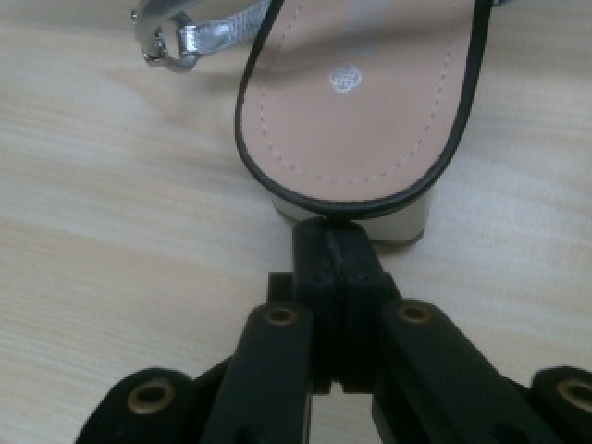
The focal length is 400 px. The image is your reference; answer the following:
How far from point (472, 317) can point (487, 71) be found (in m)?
0.09

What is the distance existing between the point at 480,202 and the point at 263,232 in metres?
0.07

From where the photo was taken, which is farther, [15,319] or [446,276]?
[15,319]

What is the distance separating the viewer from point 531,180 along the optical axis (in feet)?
0.44

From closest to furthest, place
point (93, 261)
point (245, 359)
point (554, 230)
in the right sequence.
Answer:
point (245, 359)
point (554, 230)
point (93, 261)

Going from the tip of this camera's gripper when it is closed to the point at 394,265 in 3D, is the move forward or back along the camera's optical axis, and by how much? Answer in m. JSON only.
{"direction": "forward", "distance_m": 0.024}

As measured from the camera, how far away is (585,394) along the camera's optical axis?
57 millimetres

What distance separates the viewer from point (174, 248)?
15.0 centimetres

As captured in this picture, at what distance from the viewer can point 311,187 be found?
101 mm

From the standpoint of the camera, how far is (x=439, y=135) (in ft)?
0.37

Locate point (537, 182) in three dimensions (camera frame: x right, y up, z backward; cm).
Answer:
(8.0, 1.3, -13.3)

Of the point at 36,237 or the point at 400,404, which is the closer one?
the point at 400,404

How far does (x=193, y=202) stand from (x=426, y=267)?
87 mm

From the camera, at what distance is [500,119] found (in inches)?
5.45

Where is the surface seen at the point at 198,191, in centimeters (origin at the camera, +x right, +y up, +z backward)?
(-3.7, 1.2, -15.2)

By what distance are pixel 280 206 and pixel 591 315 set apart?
0.10 meters

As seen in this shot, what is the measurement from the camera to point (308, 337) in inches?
2.59

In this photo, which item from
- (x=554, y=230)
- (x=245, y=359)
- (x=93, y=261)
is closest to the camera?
(x=245, y=359)

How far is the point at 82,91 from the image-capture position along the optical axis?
0.17 metres

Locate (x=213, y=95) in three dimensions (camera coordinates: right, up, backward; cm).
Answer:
(-3.2, 5.0, -15.7)

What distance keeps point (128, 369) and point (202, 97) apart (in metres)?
0.11

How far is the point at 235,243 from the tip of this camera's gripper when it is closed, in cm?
4.5

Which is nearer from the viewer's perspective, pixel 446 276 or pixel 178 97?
pixel 446 276

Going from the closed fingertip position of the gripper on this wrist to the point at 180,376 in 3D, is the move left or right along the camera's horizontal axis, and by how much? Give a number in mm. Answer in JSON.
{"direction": "left", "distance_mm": 24}

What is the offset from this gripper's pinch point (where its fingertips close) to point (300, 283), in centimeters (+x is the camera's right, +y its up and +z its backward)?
(-0.6, -0.6, 3.5)

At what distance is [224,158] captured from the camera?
0.15 meters

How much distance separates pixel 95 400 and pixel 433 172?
0.463ft
